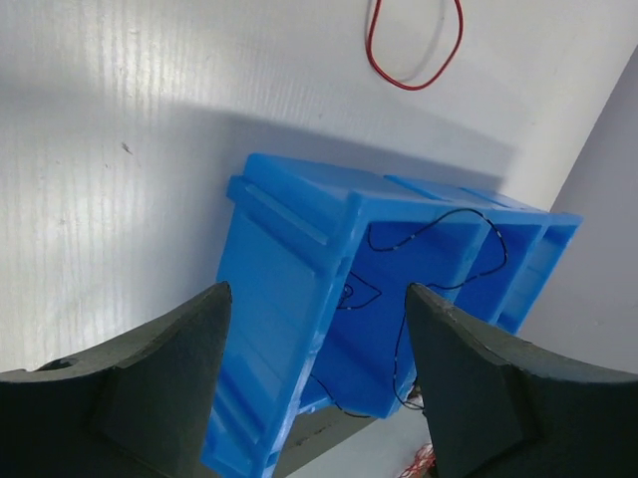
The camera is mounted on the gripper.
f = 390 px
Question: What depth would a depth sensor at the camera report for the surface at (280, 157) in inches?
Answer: 10.5

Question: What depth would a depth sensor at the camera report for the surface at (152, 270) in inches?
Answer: 9.8

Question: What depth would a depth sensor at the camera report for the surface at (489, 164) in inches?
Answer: 19.7

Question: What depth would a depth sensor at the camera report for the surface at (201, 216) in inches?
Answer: 10.0

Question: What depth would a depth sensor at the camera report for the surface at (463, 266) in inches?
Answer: 11.5

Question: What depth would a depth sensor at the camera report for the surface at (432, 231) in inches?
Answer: 11.9

